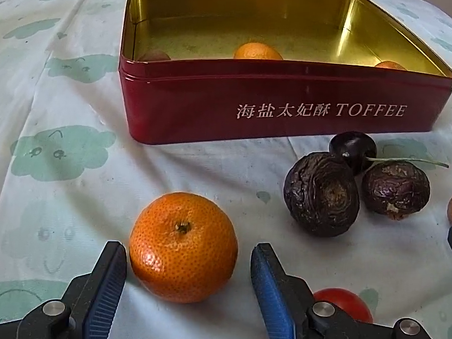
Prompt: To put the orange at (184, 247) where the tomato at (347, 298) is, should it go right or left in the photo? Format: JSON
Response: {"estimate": "right"}

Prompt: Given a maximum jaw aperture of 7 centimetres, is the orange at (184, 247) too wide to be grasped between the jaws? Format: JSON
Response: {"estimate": false}

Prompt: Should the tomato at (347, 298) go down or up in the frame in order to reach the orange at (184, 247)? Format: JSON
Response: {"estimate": "up"}

